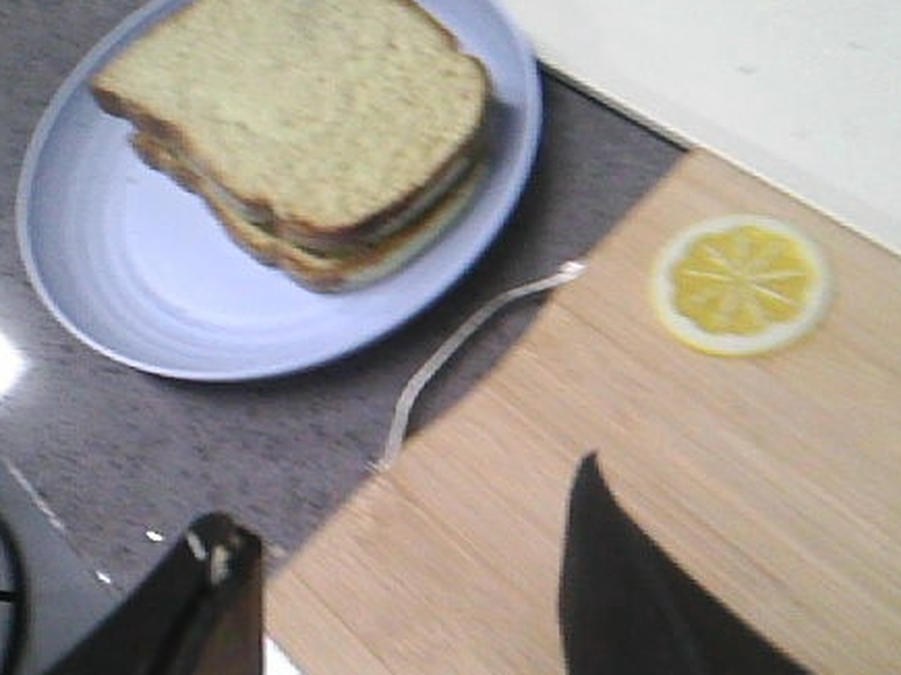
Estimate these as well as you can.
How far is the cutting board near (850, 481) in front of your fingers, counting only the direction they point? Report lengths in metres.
The axial distance from the jaws to the cutting board near (850, 481) is 0.184 metres.
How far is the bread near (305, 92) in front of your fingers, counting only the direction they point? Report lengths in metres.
The axial distance from the jaws to the bread near (305, 92) is 0.303 metres.
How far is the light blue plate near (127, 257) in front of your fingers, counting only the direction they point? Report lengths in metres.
The axial distance from the jaws to the light blue plate near (127, 257) is 0.329 metres.
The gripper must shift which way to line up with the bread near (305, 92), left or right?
With the gripper as reference, the bread near (305, 92) sits to the left.
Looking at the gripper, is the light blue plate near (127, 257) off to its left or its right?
Aligning the TCP with the light blue plate near (127, 257) requires a shift to the left.
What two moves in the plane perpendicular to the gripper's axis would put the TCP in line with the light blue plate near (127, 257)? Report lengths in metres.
To line the gripper up with the light blue plate near (127, 257) in its own frame, it should move 0.119 metres to the left and 0.069 metres down.
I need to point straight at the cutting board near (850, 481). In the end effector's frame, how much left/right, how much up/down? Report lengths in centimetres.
Aligning the claw with the cutting board near (850, 481) in the gripper's own frame takes 14.1 centimetres to the right and 9.4 centimetres down.
